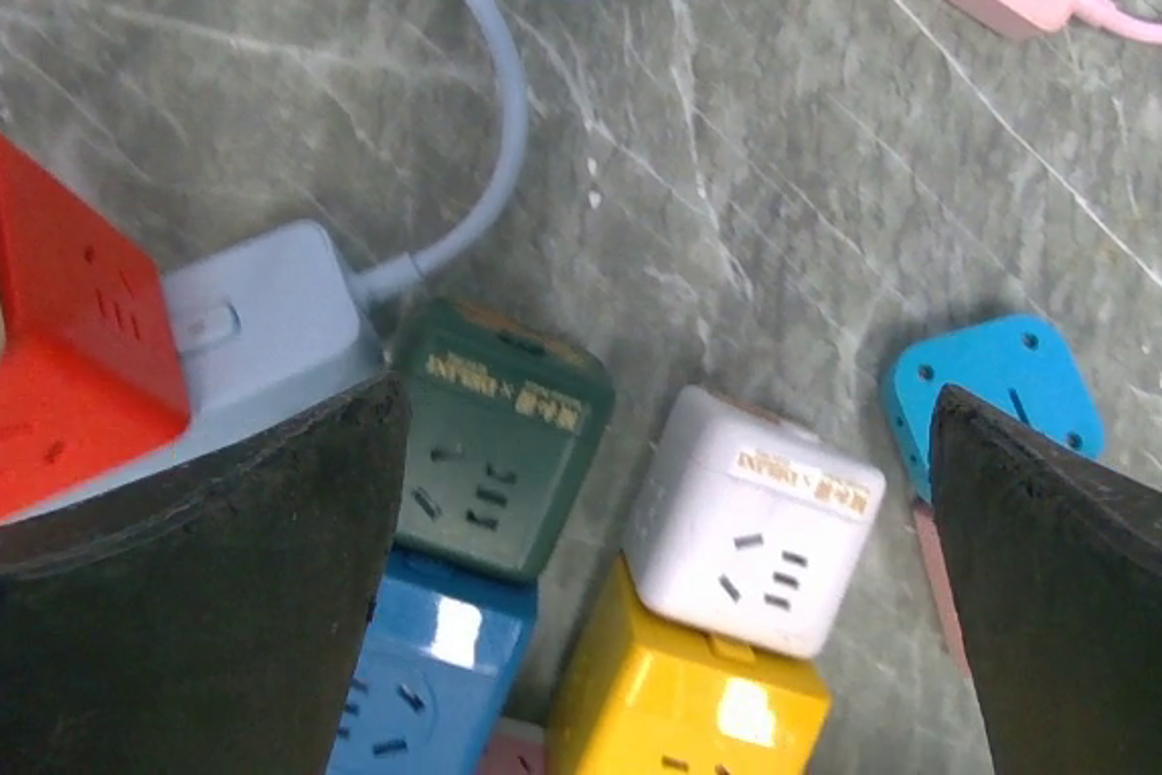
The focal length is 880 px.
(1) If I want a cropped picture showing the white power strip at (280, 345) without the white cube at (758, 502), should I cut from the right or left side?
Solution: Right.
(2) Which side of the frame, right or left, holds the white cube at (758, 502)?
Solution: Right.
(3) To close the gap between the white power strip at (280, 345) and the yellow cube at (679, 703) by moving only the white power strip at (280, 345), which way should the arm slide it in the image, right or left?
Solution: Right.
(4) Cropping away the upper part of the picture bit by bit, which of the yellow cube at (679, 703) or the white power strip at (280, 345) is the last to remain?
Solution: The yellow cube.
